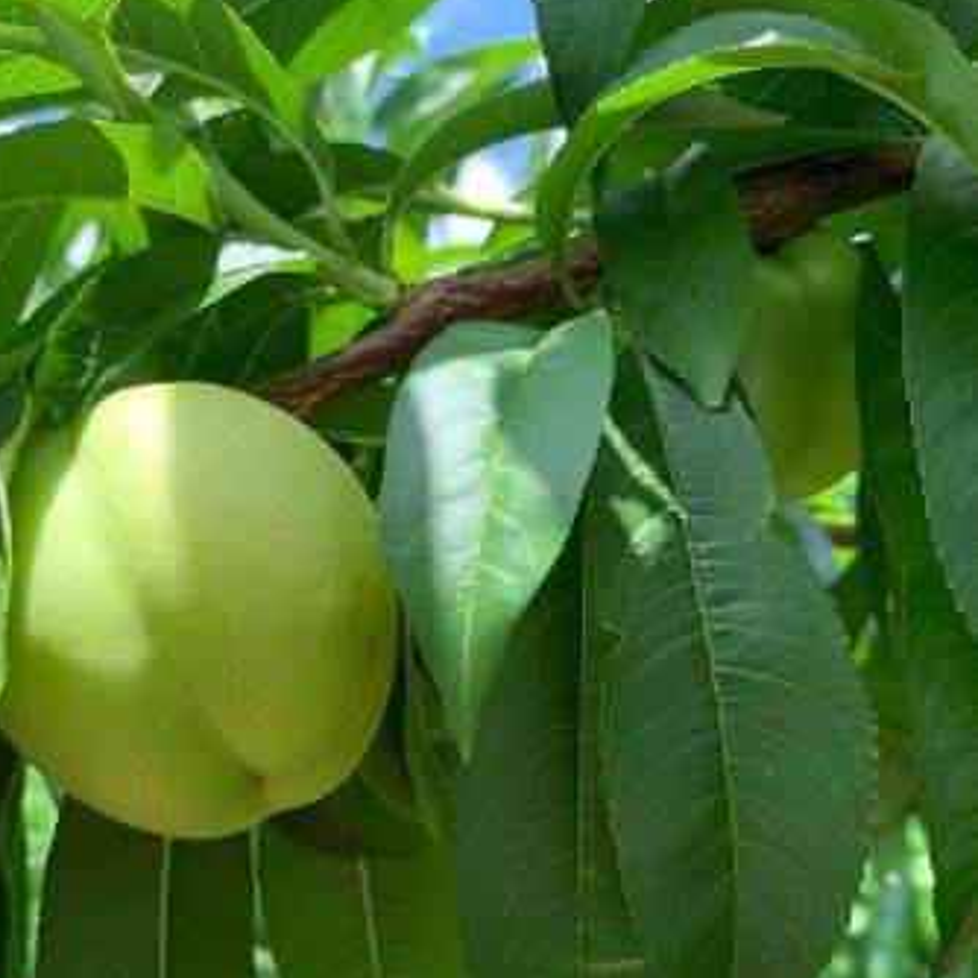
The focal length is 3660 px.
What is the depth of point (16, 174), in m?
0.548
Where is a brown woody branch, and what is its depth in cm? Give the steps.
Pixel: (540, 279)
Edges: (259, 390), (915, 150)
Span in pixels = √((915 − 259)² + (390 − 150)²) = 699 px
Real span ≈ 11.0 cm
Distance = focal length × real span ÷ span in pixels = 3660 × 11.0 ÷ 699 = 57.6 cm
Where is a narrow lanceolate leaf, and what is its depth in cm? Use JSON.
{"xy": [724, 721], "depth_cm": 50.1}
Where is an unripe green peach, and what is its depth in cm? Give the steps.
Pixel: (194, 610)
Edges: (165, 387), (224, 833)
Span in pixels = √((224 − 165)² + (833 − 387)²) = 450 px
Real span ≈ 6.5 cm
Distance = focal length × real span ÷ span in pixels = 3660 × 6.5 ÷ 450 = 52.9 cm
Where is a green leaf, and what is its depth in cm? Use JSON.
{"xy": [557, 894], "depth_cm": 52.3}
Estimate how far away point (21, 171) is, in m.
0.550
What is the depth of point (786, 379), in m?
0.589
